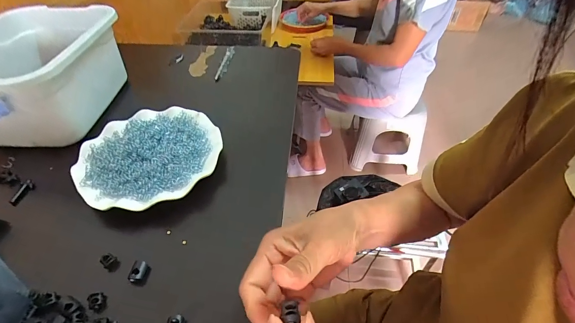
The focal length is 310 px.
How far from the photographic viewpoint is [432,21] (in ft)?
2.752

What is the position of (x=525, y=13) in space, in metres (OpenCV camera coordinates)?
(1.594, -0.987, 2.041)

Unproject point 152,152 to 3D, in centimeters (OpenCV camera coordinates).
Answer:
(-17.2, -1.1, 39.0)

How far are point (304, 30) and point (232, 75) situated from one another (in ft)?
1.998

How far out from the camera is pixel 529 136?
0.247 meters

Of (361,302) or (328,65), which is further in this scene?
(328,65)

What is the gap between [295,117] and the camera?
117.8 cm

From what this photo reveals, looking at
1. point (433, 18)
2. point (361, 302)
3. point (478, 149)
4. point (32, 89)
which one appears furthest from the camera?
point (433, 18)

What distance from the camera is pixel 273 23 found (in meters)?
1.152

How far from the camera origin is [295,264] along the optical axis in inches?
8.98

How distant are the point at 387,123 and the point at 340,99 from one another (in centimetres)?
20.4

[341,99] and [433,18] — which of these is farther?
[341,99]

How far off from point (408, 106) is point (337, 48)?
0.327 metres

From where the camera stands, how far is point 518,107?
0.264m

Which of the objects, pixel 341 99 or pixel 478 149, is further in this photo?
pixel 341 99

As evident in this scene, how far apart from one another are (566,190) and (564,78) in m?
0.094

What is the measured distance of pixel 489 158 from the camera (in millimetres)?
287

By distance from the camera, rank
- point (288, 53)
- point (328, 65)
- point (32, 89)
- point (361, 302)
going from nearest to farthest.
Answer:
point (32, 89), point (361, 302), point (288, 53), point (328, 65)

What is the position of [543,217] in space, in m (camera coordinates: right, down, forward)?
(0.178, 0.039, 0.212)

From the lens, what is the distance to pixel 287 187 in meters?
1.301

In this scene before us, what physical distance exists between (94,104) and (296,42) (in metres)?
0.846

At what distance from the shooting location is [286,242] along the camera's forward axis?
0.261 meters

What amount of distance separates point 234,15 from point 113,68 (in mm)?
757
